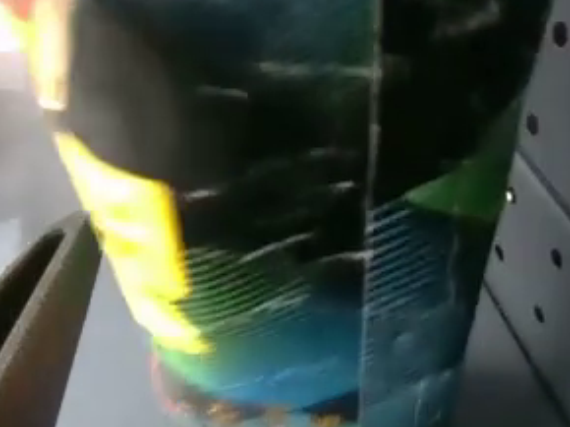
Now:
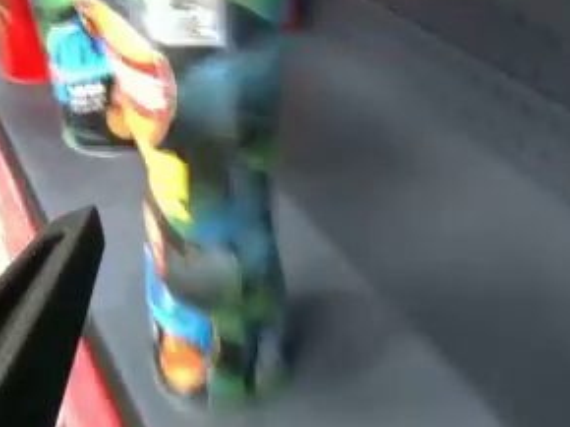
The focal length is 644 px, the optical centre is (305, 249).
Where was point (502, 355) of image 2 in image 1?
out of view
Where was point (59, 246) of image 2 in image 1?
on the gripper
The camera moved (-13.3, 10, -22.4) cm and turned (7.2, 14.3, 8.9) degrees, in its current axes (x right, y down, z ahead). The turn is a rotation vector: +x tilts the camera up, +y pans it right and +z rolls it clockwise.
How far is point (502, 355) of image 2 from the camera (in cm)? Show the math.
Same point in image 1: out of view, so can't triangulate
Depth: about 33.1 cm
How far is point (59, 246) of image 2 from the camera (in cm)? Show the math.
Same point in image 1: it moves with the camera, so can't triangulate
Depth: about 10.8 cm
